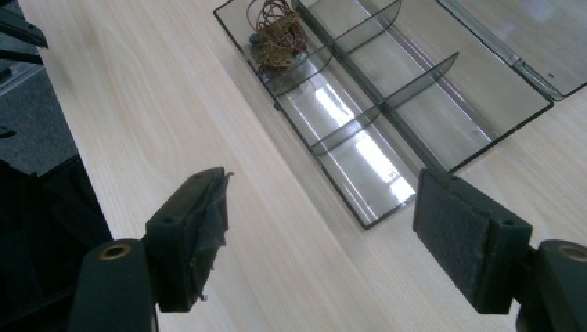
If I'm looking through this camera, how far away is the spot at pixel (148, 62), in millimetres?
about 264 mm
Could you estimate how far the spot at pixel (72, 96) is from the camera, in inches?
about 10.5 in
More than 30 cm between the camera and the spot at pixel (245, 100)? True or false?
false
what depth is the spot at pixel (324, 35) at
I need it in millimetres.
about 237 mm
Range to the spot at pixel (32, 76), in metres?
about 1.078 m
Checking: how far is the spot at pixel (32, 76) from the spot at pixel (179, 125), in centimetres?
about 122.5 cm
